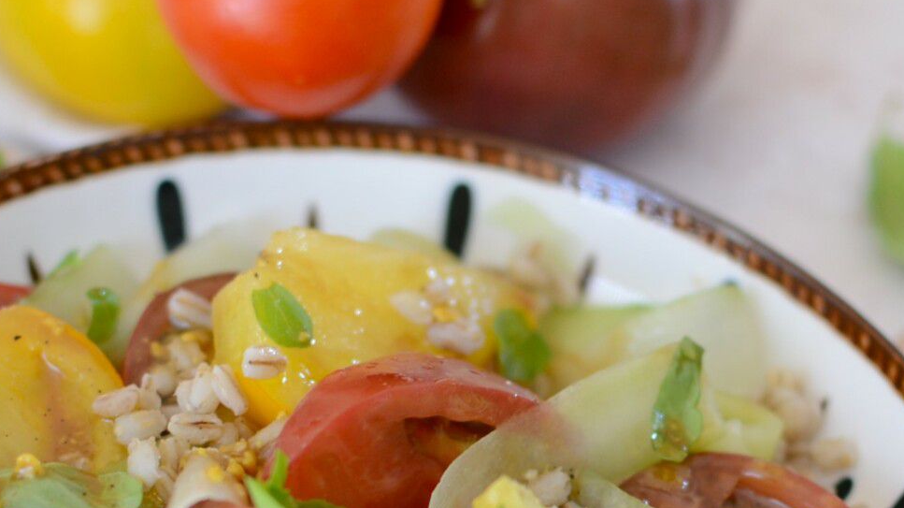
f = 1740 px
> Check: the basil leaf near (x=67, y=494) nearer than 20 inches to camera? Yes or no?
Yes
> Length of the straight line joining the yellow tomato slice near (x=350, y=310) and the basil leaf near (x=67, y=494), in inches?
About 2.5 inches
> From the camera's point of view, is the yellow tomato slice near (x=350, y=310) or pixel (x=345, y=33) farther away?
Pixel (x=345, y=33)
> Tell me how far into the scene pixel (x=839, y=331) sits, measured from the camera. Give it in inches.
About 12.7 inches
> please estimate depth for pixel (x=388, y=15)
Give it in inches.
About 14.2 inches
